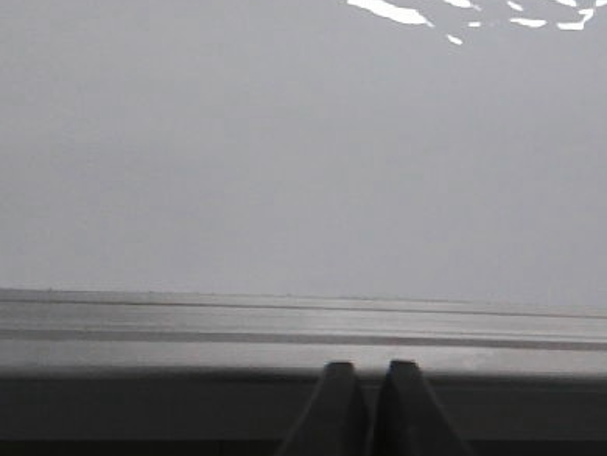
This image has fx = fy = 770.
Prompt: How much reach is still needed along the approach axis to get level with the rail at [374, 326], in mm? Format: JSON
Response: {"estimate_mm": 64}

